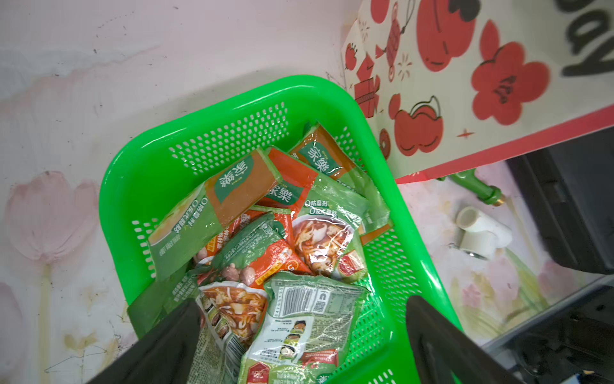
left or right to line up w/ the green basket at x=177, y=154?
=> Left
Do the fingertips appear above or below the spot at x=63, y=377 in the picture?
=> Above
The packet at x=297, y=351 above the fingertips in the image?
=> No
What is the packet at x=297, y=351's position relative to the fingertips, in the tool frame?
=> Left by 0.2 inches, down by 6.9 inches, forward by 3.0 inches
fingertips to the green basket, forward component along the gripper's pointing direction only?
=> 6.2 inches
